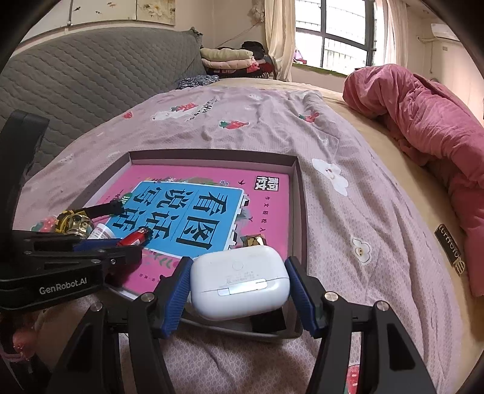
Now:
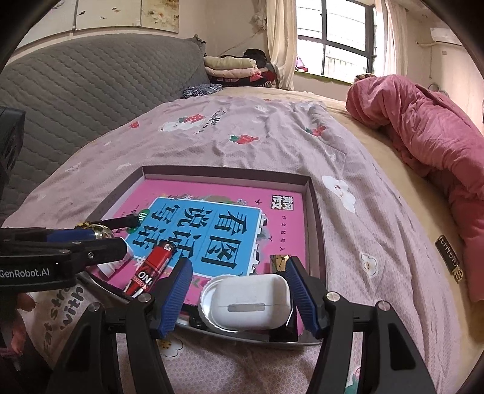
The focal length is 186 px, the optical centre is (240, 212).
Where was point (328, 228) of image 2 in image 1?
[316, 209]
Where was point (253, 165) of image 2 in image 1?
[240, 148]
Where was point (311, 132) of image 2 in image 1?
[305, 118]
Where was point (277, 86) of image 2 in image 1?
[274, 78]
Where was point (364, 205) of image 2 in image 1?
[358, 190]
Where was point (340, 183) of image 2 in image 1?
[332, 167]
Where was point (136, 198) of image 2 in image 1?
[121, 183]
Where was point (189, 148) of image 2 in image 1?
[178, 134]
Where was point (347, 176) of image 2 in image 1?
[339, 160]
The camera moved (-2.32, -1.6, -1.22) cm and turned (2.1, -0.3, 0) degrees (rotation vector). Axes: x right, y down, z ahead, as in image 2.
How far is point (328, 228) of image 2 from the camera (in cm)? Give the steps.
In image 1: (316, 209)
Lens distortion: too large to triangulate
Depth ≈ 23.5 cm
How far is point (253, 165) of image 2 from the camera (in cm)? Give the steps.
In image 1: (240, 148)
Lens distortion: small
With the camera's turn undone = (240, 148) rotated by (-2.1, 0.3, 0) degrees = (241, 156)
Parallax in x = 241 - 253 = -12 px
Pixels from centre = 241 - 240 = 1 px
Depth = (focal length × move right - pixels from centre × move ahead) / parallax = (186 × (-2.32) - 1 × (-1.22)) / (-12) = (-431.52 - (-1.22)) / (-12) = -430.3 / (-12) = 35.9 cm
